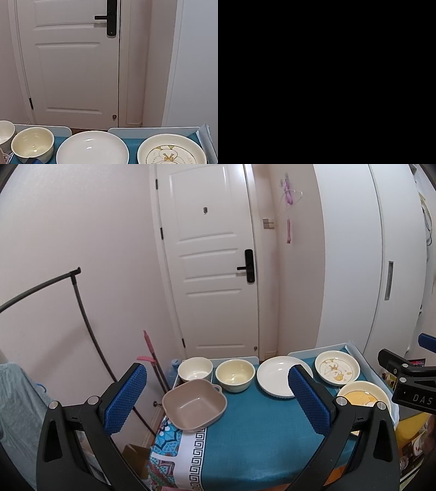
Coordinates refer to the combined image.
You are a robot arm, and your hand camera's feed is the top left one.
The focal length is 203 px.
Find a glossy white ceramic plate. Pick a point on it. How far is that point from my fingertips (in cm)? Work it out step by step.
Where the fingertips would meet: pixel (128, 156), depth ≈ 12.9 cm
Glossy white ceramic plate: pixel (93, 157), depth ≈ 48.1 cm
Forward = object depth − fingertip depth = 48.1 − 12.9 = 35.2 cm
Right of the fingertips ≈ -8.4 cm
Down from the fingertips ≈ 10.2 cm
Total distance = √(forward² + right² + down²) = √(35.2² + (-8.4)² + 10.2²) = 37.6 cm
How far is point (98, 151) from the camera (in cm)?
49.7
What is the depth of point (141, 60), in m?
1.38
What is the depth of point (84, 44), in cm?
131.9
